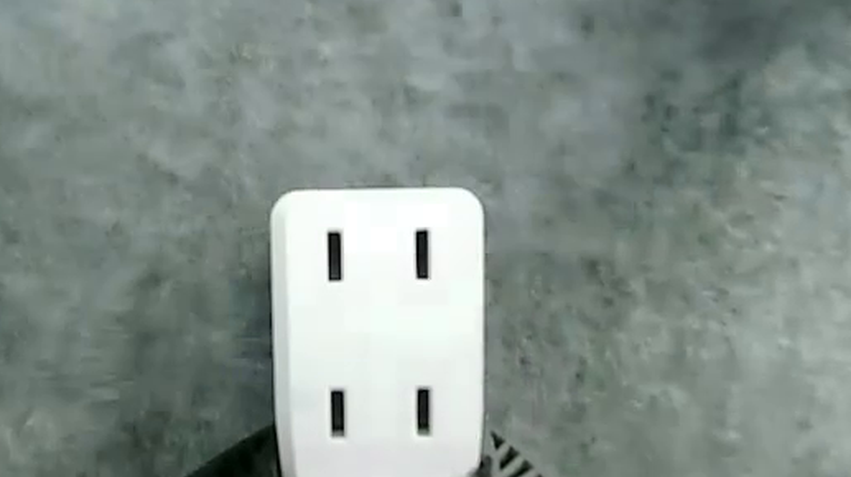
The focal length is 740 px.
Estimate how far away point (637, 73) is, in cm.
11.3
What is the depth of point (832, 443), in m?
0.12
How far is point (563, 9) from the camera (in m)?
0.11
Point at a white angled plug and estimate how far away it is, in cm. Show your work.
Pixel: (374, 267)
Endpoints: (275, 377), (483, 377)
Apparent size = 483 - 275 = 208 px
Actual size ≈ 3.1 cm
Distance from the camera = focal length * actual size / apparent size = 740 * 3.1 / 208 = 11.0 cm
